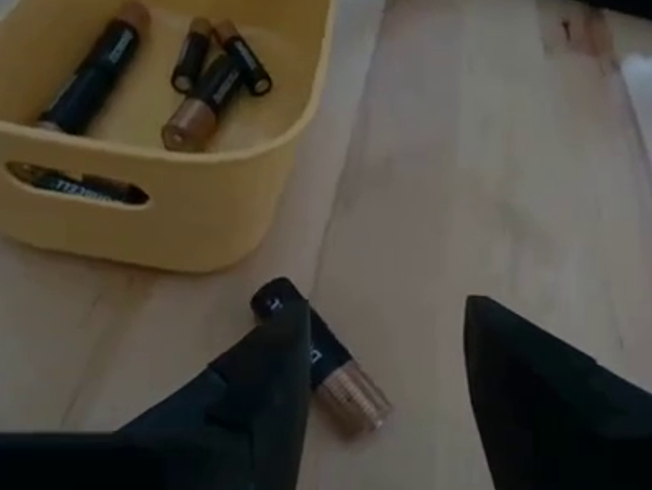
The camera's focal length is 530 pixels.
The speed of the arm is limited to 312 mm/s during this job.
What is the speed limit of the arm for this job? The speed limit of the arm is 312 mm/s.
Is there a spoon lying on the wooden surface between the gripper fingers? No, there is not.
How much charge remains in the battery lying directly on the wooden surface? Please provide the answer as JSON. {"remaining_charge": null, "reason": "The remaining charge cannot be determined from a photo."}
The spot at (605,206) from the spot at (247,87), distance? 155 mm.
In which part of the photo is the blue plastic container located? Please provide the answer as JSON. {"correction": "The plastic container is yellow, not blue.", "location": "upper left"}
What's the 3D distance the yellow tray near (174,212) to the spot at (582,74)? 242 mm.
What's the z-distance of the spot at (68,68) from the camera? 197 mm.
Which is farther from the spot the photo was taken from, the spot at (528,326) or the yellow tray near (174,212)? The yellow tray near (174,212).
